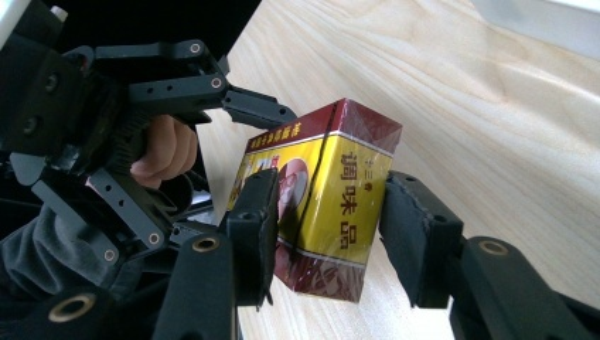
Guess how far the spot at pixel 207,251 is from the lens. 6.6 centimetres.
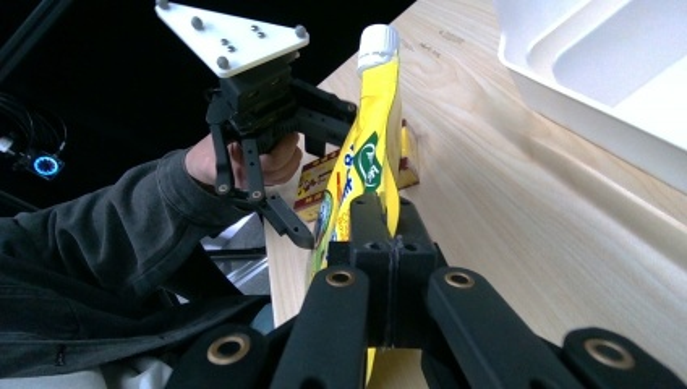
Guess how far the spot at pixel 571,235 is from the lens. 19.6 centimetres.
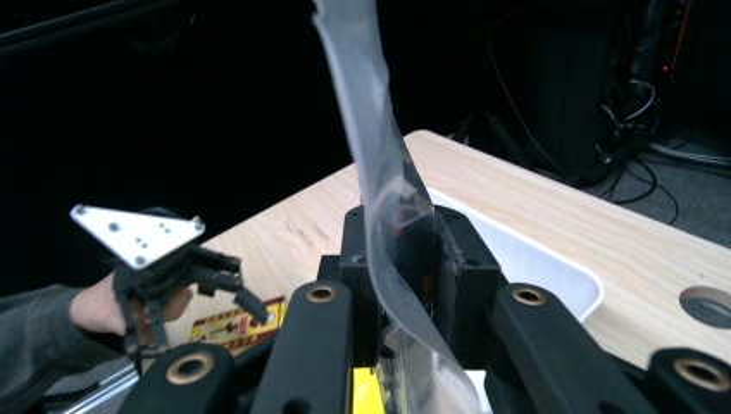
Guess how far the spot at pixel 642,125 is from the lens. 150.6 centimetres.
